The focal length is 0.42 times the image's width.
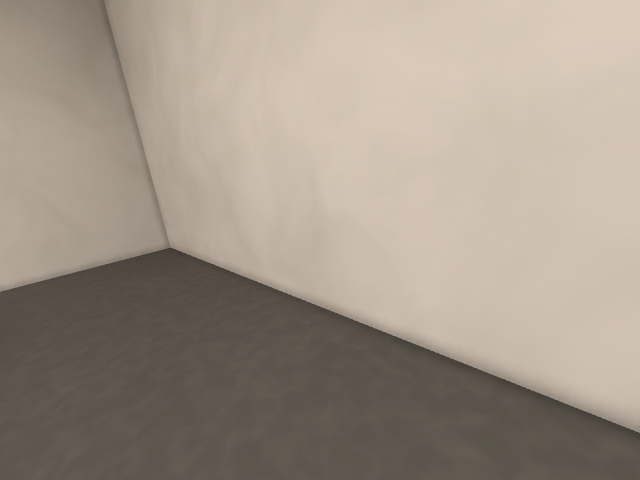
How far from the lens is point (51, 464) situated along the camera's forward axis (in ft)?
1.534

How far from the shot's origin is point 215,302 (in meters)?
1.016

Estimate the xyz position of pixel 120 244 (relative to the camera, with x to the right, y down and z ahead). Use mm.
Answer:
(-1329, 30, 1875)

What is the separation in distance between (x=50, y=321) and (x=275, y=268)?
0.863m

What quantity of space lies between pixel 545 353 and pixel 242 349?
0.624 metres

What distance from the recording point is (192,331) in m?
0.835

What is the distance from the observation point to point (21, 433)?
541 millimetres

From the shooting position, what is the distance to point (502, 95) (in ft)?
1.341

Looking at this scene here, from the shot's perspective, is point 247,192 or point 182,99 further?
point 182,99

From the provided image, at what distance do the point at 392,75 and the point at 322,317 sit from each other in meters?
0.618

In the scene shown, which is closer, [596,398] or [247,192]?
[596,398]

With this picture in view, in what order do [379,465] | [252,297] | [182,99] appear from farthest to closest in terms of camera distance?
[182,99]
[252,297]
[379,465]

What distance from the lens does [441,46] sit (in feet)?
1.475

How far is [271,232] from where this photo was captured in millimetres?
979

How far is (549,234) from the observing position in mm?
411

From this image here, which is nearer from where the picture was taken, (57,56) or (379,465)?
(379,465)

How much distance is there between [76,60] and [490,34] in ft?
7.276

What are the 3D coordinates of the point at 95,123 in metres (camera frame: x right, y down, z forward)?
(-1.381, -0.717, 1.732)

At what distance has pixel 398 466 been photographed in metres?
0.393

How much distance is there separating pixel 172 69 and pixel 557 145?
1429 millimetres

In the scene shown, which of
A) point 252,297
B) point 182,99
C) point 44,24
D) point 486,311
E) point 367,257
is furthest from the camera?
point 44,24

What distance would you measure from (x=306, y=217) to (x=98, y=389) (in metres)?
0.638

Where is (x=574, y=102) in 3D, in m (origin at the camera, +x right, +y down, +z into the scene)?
(0.323, -0.174, 0.357)
